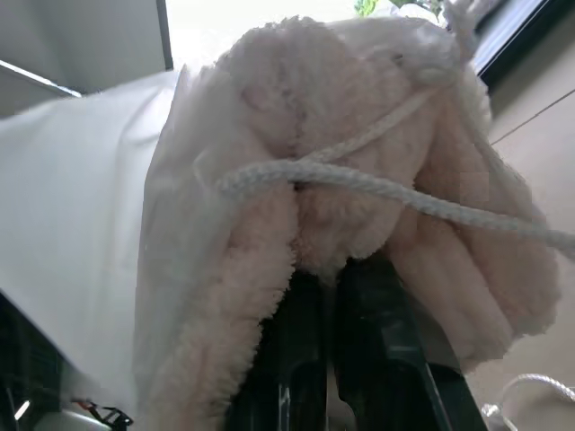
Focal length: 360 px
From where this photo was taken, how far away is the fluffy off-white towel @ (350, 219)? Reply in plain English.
The range from the camera to the fluffy off-white towel @ (350, 219) is 2.6 inches.
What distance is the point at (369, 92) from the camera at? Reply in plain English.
The picture puts the point at (369, 92) at a depth of 2.8 inches.
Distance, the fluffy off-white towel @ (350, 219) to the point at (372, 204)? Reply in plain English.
The distance separating the fluffy off-white towel @ (350, 219) and the point at (372, 204) is roughly 0.2 inches.
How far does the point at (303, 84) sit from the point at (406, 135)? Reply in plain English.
The Euclidean distance from the point at (406, 135) to the point at (303, 84) measures 0.9 inches.
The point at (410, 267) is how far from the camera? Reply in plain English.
From the look of it, the point at (410, 267) is 3.0 inches from the camera.
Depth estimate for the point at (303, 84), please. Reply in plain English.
In camera coordinates, the point at (303, 84) has a depth of 2.9 inches.
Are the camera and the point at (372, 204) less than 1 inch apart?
No.
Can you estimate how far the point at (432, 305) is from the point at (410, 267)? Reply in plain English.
Between the point at (410, 267) and the point at (432, 305), the distance is 0.4 inches.
